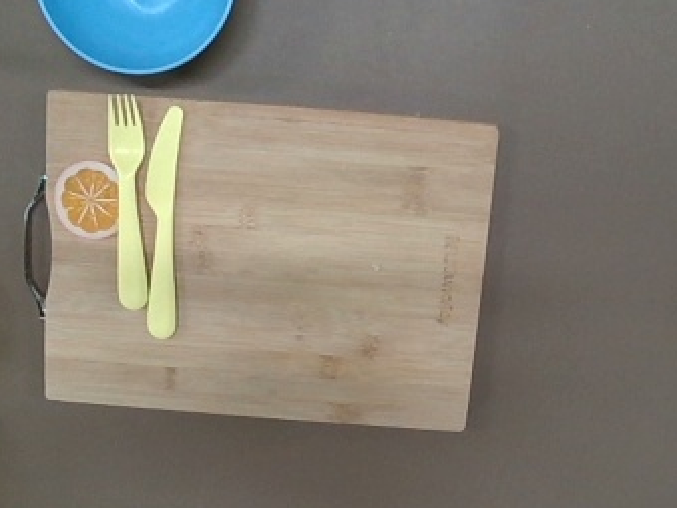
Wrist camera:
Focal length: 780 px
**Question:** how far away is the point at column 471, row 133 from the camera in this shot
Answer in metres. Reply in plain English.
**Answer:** From the lens, the point at column 471, row 133 is about 0.565 m away.

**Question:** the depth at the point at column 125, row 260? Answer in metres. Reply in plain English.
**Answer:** From where the picture was taken, the point at column 125, row 260 is about 0.579 m away.

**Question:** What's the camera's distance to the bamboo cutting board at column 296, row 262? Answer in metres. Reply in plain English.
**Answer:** From the viewpoint of this photo, the bamboo cutting board at column 296, row 262 is 0.585 m away.

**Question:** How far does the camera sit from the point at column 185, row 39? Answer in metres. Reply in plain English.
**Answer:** The point at column 185, row 39 lies at roughly 0.543 m from the camera.

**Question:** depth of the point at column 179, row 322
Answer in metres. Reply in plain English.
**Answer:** The depth of the point at column 179, row 322 is 0.594 m.

